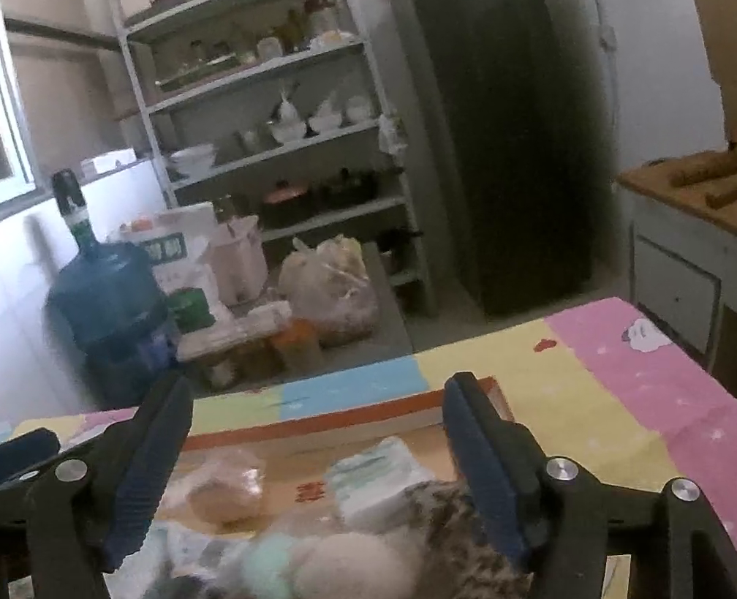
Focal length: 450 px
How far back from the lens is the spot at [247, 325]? 98.8 cm
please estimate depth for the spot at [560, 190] 176.1 cm
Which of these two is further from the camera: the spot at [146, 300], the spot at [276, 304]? The spot at [276, 304]
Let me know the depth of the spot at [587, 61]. 157.6 cm
